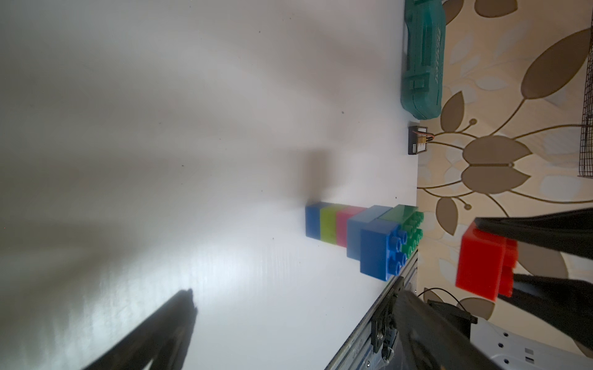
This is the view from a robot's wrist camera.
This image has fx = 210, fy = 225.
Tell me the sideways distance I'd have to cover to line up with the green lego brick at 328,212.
Estimate: 1.3 in right.
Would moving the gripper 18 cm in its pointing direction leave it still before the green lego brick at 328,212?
no
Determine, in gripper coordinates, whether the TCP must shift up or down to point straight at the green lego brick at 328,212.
It's down.
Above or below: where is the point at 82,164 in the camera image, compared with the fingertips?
In the camera image, the point at 82,164 is above the fingertips.
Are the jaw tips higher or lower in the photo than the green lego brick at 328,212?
In the photo, the jaw tips appear lower than the green lego brick at 328,212.
